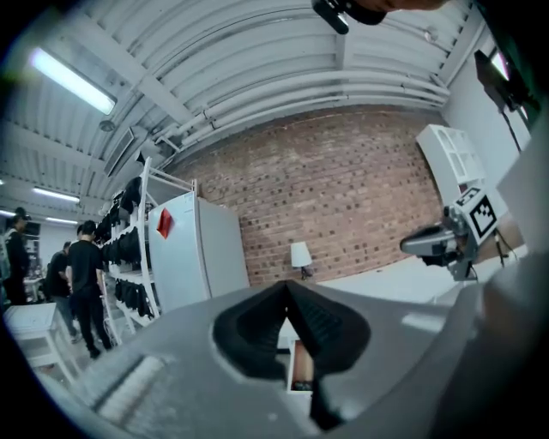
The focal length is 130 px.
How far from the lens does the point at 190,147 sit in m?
1.508

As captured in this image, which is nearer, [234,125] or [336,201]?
[336,201]

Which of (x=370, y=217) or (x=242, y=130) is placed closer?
(x=370, y=217)

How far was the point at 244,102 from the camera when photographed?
1.021 metres

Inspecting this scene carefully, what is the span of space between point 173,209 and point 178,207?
0.047 m

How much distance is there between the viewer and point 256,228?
1.166 metres

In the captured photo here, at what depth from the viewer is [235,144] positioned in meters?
1.343

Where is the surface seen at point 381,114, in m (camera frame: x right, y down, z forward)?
(1.199, -1.199, 1.040)

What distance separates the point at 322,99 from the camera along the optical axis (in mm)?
1039

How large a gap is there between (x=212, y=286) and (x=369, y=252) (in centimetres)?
118.3

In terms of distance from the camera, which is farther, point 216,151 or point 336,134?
point 216,151

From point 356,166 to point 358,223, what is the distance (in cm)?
52.2

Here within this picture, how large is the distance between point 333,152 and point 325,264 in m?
1.028

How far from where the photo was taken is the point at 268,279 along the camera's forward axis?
1085 millimetres

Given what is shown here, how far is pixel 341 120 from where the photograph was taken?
1.128 meters

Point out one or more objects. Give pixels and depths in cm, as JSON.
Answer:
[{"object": "grey cabinet", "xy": [202, 258], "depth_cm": 61.3}]

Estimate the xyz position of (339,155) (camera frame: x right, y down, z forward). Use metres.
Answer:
(0.565, -0.571, 1.093)

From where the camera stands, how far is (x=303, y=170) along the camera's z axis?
1146 millimetres
